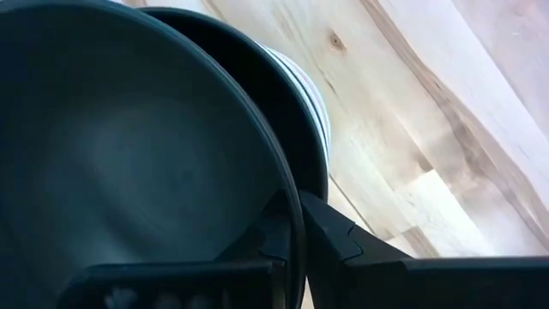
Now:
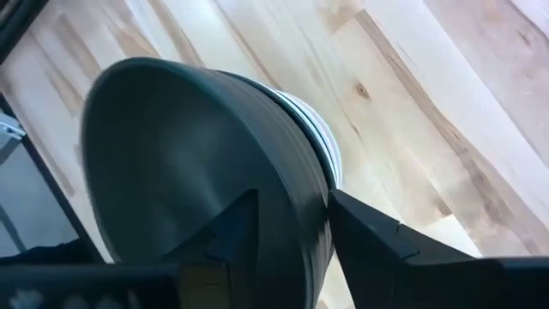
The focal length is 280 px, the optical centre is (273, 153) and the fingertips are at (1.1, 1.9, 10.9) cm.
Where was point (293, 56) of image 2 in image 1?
[259, 4]
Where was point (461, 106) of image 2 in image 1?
[443, 52]
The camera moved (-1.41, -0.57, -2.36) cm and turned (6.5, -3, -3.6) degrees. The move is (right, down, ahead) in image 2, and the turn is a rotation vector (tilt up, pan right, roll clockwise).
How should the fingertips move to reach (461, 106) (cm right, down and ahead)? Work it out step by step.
Same point in image 1: (443, 52)
Lens distortion: small
Corrected for the turn = (443, 52) rotated by (-6.5, 3, 3.6) degrees = (463, 95)
Disparity in y = 95 − 106 = -11 px
Pixels from centre = 95 − 153 = -58 px
Depth = (focal length × move down − pixels from centre × move ahead) / disparity = (280 × (-0.57) − (-58) × (-2.36)) / (-11) = (-159.6 − 136.88) / (-11) = -296.48 / (-11) = 27.0 cm
Right of the camera ≈ 18.4 cm
Down from the camera ≈ -4.6 cm
From the fingertips = (right, down, depth) − fingertips = (18.4, -4.6, 27.0) − (1.1, 1.9, 10.9) = (17.3, -6.5, 16.1) cm
If I closed now, would that point be between the fingertips? no
